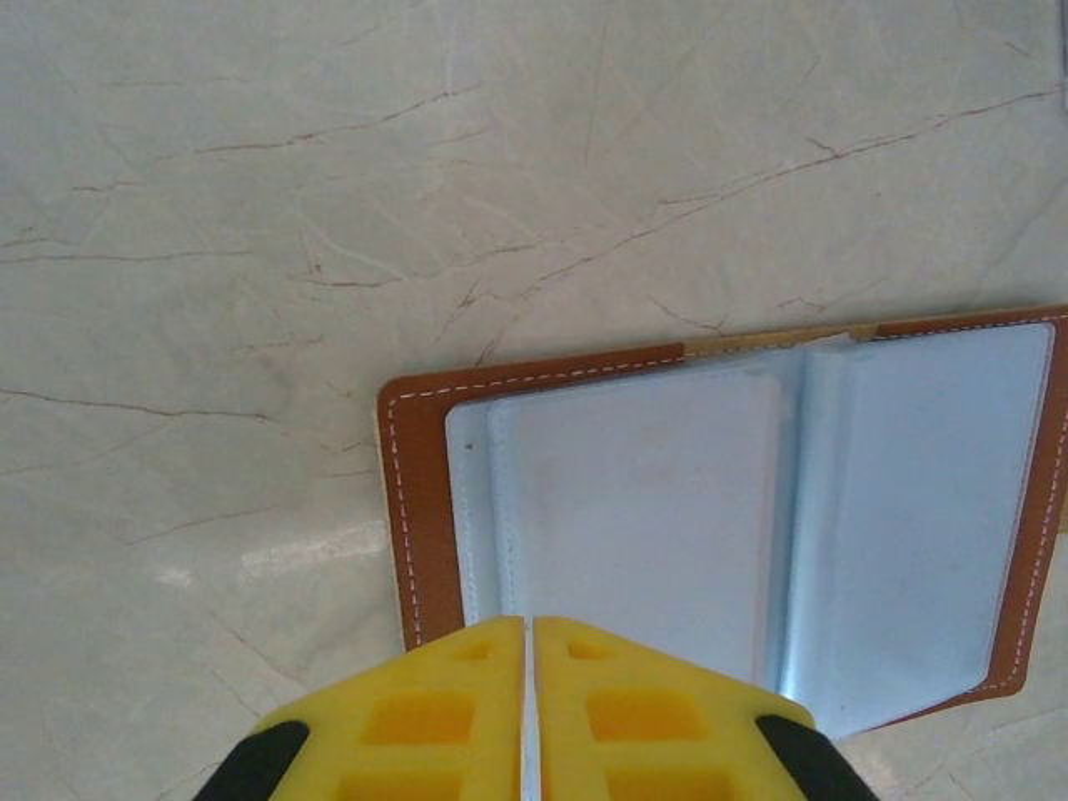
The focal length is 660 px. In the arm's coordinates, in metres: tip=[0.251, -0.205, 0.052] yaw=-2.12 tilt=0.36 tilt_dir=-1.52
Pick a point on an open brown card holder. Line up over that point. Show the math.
Open brown card holder: pixel (418, 501)
Going straight down, the gripper lands at: (482, 560)
Offset right in the picture ≈ -0.010 m
Offset up in the picture ≈ 0.011 m
Picture right, in the arm's axes = (cos(yaw), sin(yaw)) = (cos(-2.12), sin(-2.12)) = (-0.522, -0.853)
Picture up, in the arm's axes = (-sin(yaw), cos(yaw)) = (0.853, -0.522)
Move = offset right * picture right + offset up * picture up = -0.010 * (-0.522, -0.853) + 0.011 * (0.853, -0.522) = (0.015, 0.003) m
New position = tip + move = (0.251, -0.205) + (0.015, 0.003) = (0.266, -0.202) m
Distance to move = sqrt(0.015^2 + 0.003^2) = 0.015 m
Lined up already (within 0.02 m)? 0.015 < 0.02, so yes
